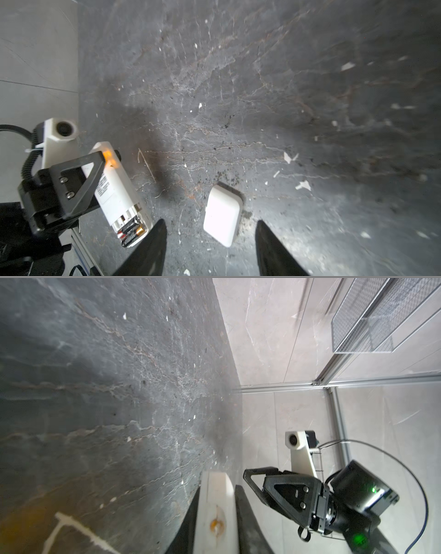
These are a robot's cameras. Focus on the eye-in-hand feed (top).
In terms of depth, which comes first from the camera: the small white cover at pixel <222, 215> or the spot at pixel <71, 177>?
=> small white cover at pixel <222, 215>
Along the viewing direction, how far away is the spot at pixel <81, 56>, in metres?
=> 0.435
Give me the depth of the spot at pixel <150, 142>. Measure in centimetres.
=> 25.7
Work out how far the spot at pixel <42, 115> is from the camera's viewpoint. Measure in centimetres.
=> 46.9
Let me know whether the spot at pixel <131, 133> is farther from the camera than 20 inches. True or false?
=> false
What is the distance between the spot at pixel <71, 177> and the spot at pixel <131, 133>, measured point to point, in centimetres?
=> 10.8
